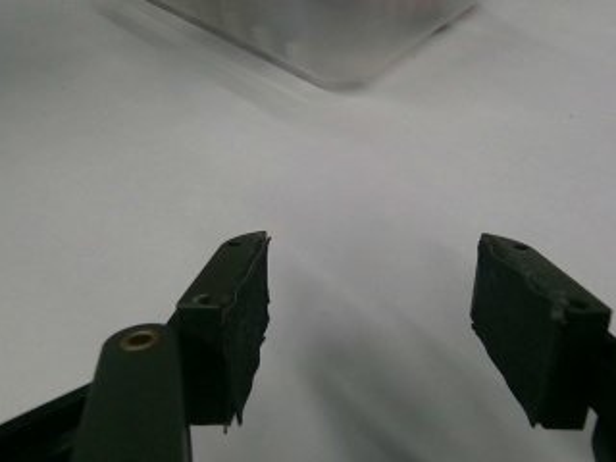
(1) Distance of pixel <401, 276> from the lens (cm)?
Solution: ~13.8 cm
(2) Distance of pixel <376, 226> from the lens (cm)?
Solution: ~15.2 cm
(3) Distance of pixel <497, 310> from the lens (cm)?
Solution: ~8.4 cm
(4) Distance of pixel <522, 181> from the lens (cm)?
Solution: ~15.7 cm
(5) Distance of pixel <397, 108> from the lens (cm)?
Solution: ~19.1 cm
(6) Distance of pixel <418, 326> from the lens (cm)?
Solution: ~12.6 cm
